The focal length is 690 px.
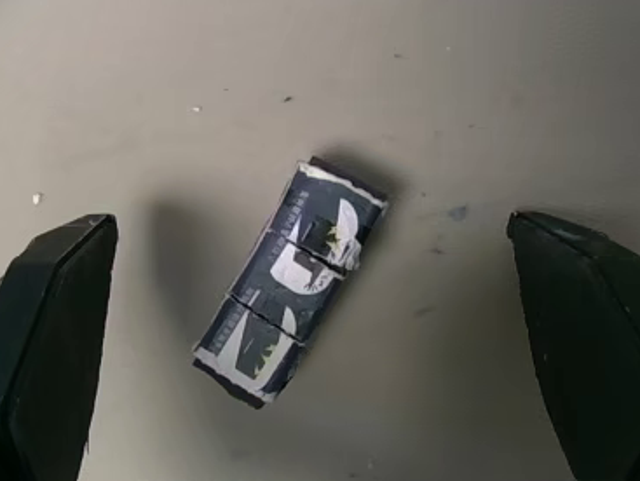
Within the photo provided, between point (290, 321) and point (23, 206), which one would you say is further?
point (23, 206)

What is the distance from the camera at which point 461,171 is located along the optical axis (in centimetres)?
12.6

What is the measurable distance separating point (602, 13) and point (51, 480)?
4.55 inches

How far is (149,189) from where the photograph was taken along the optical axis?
131 millimetres

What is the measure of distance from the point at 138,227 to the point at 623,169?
8.9 centimetres

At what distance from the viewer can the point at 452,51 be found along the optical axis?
12.5 centimetres

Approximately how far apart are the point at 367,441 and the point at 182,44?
0.083 meters

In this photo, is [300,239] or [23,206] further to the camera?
[23,206]

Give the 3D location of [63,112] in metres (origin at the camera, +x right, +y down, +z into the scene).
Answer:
(-0.051, -0.025, 0.131)

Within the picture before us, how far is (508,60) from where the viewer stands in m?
0.124

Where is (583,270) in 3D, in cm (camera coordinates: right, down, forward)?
(3.7, 0.4, 10.1)

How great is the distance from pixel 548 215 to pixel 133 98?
8.0cm

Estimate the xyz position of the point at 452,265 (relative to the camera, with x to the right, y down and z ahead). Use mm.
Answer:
(24, 4, 127)

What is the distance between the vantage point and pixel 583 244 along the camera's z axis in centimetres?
10.6

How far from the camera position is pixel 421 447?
0.129 m

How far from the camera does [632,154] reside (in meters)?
0.124

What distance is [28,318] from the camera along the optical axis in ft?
0.274

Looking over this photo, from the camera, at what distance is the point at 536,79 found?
0.407 ft

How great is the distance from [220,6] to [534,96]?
0.060 meters

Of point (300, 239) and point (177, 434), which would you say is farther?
point (177, 434)
